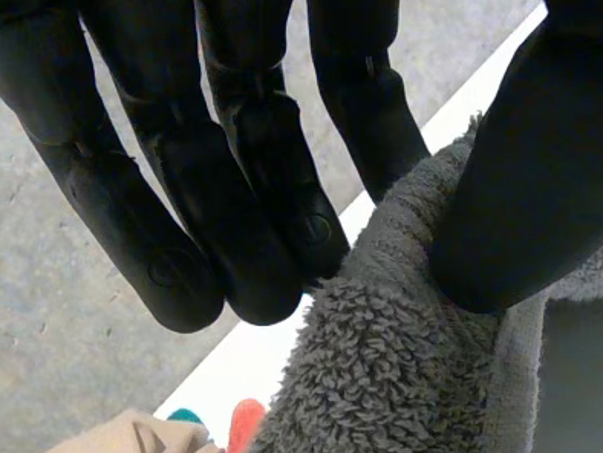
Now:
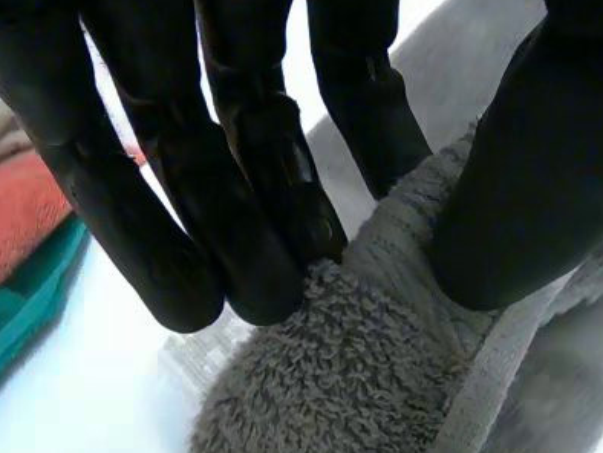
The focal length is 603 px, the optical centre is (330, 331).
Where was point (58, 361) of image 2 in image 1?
out of view
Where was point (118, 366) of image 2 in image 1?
out of view
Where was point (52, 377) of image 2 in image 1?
out of view
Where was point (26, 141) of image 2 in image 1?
out of view
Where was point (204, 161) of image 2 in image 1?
on the gripper
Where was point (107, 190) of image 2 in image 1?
on the gripper
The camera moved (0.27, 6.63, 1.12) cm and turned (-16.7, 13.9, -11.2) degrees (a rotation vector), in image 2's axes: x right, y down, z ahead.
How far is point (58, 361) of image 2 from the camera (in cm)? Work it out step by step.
Same point in image 1: out of view, so can't triangulate
Depth by eye ≈ 28.5 cm
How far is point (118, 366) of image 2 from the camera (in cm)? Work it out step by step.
Same point in image 1: out of view, so can't triangulate
Depth by eye ≈ 27.3 cm
